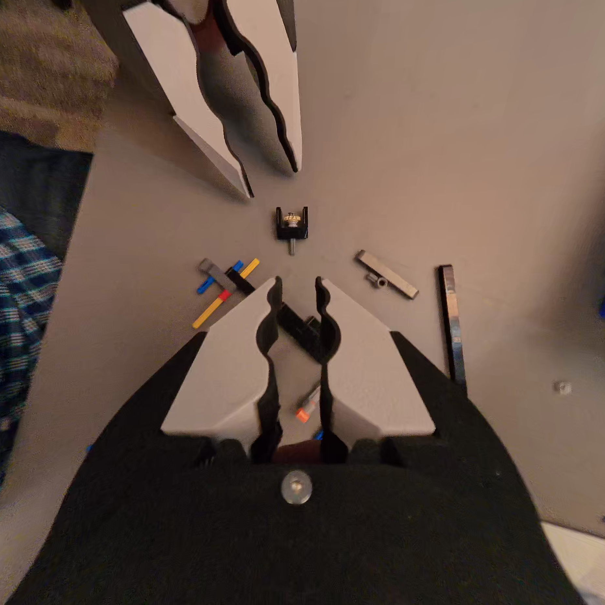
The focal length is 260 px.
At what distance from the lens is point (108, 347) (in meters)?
0.206

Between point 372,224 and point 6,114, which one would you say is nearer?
point 372,224

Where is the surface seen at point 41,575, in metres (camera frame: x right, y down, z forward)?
(-0.042, 0.044, 0.041)

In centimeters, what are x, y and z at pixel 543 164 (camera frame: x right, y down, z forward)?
(19.0, -10.8, 21.0)

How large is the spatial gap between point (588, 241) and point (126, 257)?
36.5 centimetres

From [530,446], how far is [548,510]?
0.164 feet

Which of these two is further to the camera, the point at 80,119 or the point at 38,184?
the point at 80,119

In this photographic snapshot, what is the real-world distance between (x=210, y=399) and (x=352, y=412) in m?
0.038

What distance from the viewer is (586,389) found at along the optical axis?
0.674 feet

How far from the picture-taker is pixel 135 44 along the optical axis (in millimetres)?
129

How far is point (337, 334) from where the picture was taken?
0.095m

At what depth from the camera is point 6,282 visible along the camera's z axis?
20.9 cm

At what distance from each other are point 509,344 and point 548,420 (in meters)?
0.066

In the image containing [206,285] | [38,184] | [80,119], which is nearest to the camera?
[206,285]

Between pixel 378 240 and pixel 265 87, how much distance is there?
0.409ft

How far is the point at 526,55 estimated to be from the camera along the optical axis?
212mm

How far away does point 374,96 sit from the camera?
0.696ft

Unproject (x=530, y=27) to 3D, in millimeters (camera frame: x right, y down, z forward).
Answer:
(180, -218, 212)

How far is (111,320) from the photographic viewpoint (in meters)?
0.207

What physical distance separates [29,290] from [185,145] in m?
0.177

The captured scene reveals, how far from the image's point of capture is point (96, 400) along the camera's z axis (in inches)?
8.07

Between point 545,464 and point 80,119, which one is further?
point 80,119

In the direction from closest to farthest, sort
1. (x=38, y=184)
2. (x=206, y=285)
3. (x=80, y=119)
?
(x=206, y=285) < (x=38, y=184) < (x=80, y=119)
